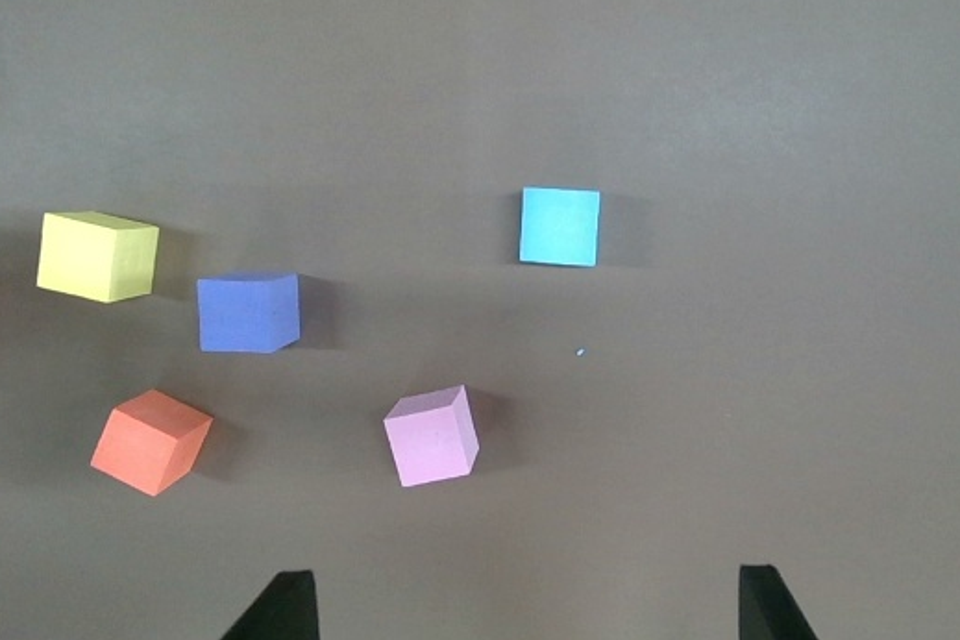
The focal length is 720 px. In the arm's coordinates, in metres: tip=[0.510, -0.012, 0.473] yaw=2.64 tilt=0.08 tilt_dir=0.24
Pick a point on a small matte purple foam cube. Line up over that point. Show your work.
Small matte purple foam cube: pixel (430, 426)
Going straight down, the gripper lands at: (589, 296)
Gap right in the picture ≈ -0.129 m
Gap up in the picture ≈ -0.098 m
Picture right, in the arm's axes = (cos(yaw), sin(yaw)) = (cos(2.64), sin(2.64)) = (-0.877, 0.481)
Picture up, in the arm's axes = (-sin(yaw), cos(yaw)) = (-0.481, -0.877)
Move = gap right × picture right + gap up × picture up = -0.129 × (-0.877, 0.481) + (-0.098) × (-0.481, -0.877) = (0.160, 0.024) m
Goal = tip + move = (0.510, -0.012) + (0.160, 0.024) = (0.670, 0.012) m
Length of the move = √(0.160² + 0.024²) = 0.162 m
Lined up before the move (within 0.02 m)? 0.162 ≥ 0.02, so no
